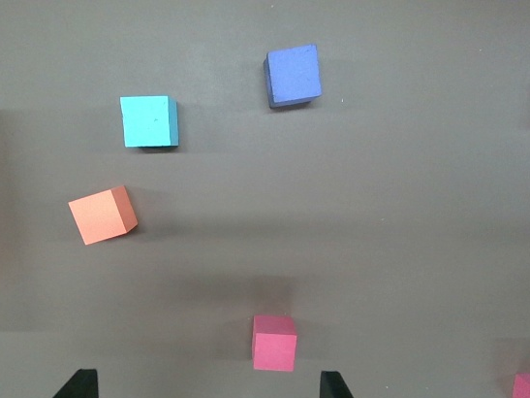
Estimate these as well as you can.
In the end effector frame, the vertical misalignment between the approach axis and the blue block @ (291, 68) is twenty-four centimetres up.
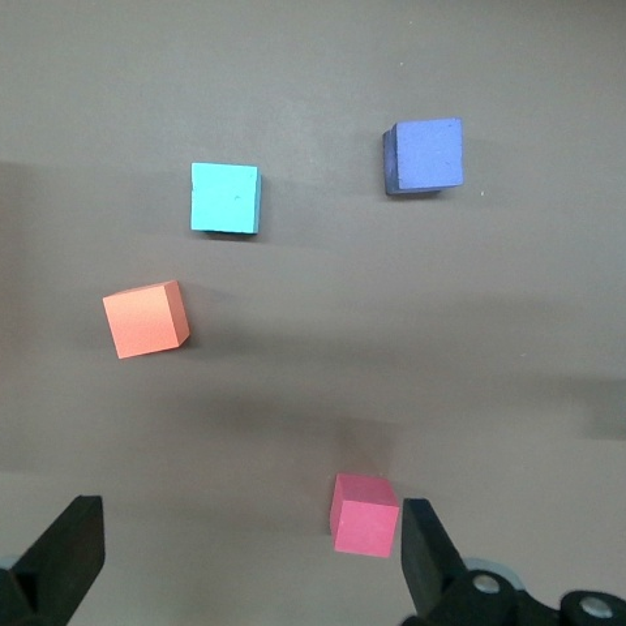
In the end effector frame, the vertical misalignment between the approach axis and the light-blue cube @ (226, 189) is fifteen centimetres up.
